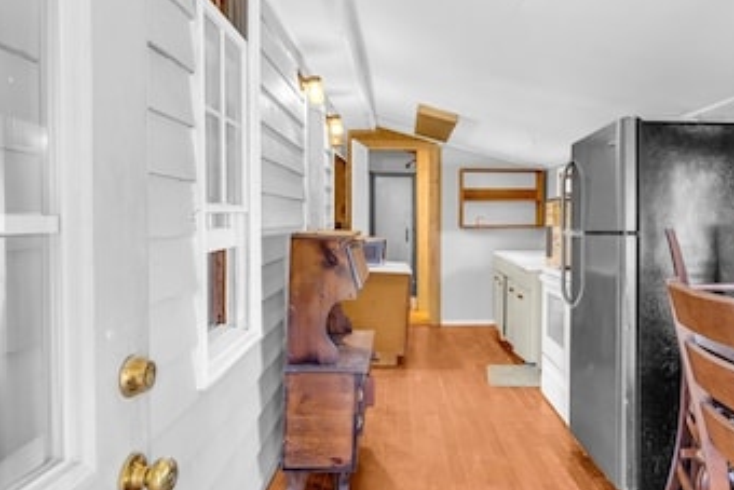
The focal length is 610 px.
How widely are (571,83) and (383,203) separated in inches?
187

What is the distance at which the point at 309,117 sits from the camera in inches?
157

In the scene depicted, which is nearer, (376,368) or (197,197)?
(197,197)

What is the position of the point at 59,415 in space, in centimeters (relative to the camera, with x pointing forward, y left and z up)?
(76, 34, -19)

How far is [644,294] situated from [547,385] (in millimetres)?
1735

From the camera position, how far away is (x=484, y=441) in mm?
3310

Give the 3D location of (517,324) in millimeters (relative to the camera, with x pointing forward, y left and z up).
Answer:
(5259, -1345, -705)

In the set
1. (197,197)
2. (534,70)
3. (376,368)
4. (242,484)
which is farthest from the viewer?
(376,368)

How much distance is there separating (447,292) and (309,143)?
3.56 metres

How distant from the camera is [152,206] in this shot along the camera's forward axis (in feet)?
5.11

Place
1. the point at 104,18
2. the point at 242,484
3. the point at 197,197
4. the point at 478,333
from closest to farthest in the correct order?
the point at 104,18, the point at 197,197, the point at 242,484, the point at 478,333

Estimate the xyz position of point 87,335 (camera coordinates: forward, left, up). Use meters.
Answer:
(0.76, 0.32, -0.10)

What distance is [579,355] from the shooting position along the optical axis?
118 inches

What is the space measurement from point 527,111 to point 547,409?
2168 mm

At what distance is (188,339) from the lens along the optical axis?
180cm

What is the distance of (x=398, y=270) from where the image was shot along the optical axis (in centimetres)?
530

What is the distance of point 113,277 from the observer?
81cm

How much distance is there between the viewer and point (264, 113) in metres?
2.70

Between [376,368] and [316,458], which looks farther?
[376,368]

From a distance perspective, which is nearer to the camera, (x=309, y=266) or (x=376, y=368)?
(x=309, y=266)

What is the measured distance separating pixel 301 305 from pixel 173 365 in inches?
40.1

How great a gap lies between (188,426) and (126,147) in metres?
1.14

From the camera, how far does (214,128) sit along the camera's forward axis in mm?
2239
